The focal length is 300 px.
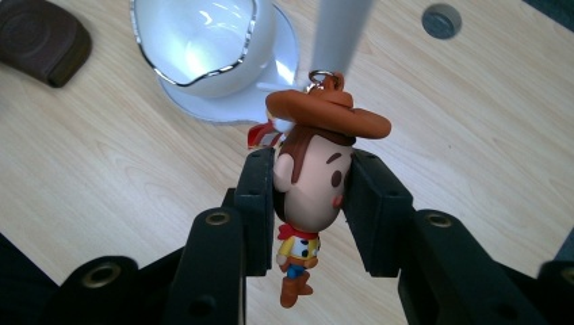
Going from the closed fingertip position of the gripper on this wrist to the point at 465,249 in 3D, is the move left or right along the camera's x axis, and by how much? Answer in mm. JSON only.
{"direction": "right", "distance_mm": 28}

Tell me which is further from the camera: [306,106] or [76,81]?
[76,81]

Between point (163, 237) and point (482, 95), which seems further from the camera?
point (482, 95)

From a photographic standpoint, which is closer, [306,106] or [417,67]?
[306,106]

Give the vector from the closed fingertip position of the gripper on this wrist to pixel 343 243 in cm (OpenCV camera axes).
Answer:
(5.3, 8.1, 20.6)

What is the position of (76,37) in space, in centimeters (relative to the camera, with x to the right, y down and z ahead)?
(-23.8, -14.2, 33.0)

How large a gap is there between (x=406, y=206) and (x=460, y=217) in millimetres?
301

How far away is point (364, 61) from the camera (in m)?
0.353

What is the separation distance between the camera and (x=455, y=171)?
332mm

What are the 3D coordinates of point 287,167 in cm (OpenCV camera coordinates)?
(0.0, 0.2, 9.2)

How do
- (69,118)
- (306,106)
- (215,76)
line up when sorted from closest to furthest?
(306,106) < (215,76) < (69,118)

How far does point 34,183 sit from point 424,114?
0.453m

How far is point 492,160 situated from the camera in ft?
1.095

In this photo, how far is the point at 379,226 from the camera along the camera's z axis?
0.252 feet

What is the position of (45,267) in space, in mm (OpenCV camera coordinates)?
(-260, 113, 315)

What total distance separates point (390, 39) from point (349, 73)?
6.8 cm

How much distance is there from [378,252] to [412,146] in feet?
0.938

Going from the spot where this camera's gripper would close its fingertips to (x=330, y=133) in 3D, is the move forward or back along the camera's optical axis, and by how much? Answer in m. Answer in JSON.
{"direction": "back", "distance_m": 0.021}

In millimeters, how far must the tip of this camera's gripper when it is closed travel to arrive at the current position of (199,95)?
211

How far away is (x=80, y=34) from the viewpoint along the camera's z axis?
1.101 feet

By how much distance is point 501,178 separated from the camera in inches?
13.01

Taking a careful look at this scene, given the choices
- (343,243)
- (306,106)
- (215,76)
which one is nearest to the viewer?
(306,106)

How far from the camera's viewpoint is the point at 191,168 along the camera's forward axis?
33.2 centimetres

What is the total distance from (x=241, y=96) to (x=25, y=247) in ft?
0.943

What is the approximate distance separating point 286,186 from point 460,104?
1.092 feet

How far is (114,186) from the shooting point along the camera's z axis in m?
0.329

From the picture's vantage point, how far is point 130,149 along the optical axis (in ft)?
1.102
